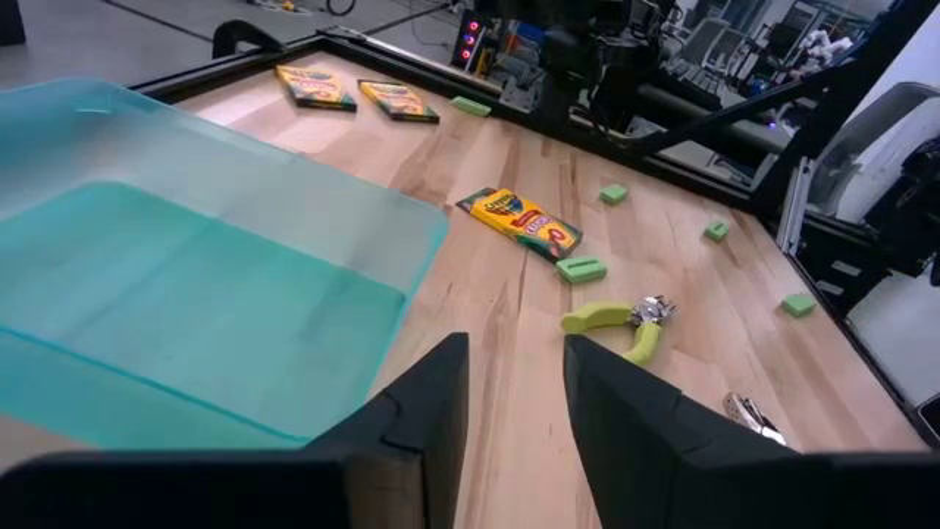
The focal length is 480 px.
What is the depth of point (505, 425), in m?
0.234
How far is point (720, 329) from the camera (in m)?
0.358
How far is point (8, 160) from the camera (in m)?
0.240
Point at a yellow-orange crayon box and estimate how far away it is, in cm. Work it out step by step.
Position in the image: (514, 215)
Opposite edges: (476, 194), (571, 249)
Apparent size = √((571 − 476)² + (249 − 194)²) = 110 px
True size ≈ 8.5 cm
Distance = focal length × true size ÷ apparent size = 480 × 8.5 ÷ 110 = 37.1 cm
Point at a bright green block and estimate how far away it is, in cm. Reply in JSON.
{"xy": [716, 232], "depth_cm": 46.6}
